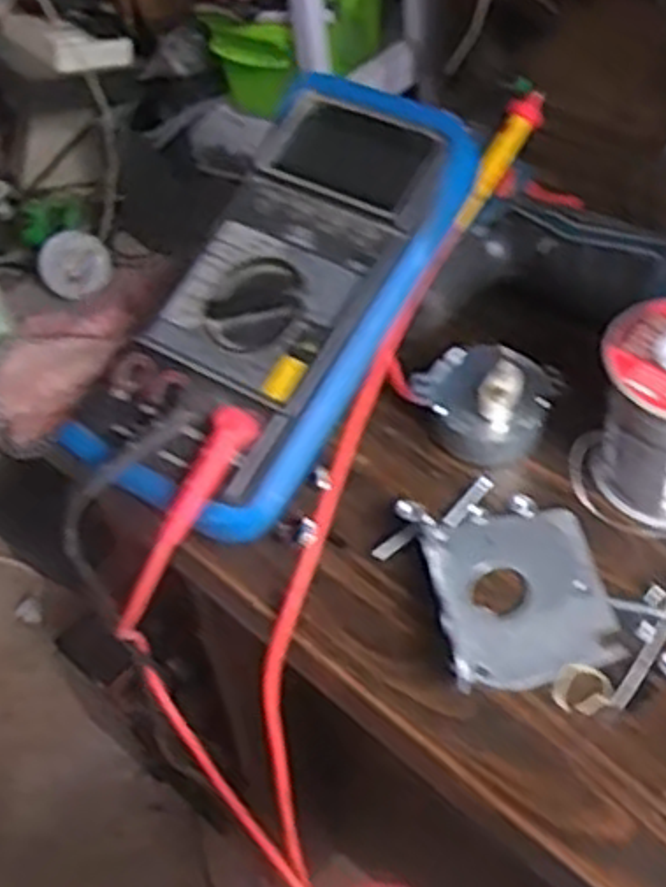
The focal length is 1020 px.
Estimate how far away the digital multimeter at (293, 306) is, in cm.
42.0
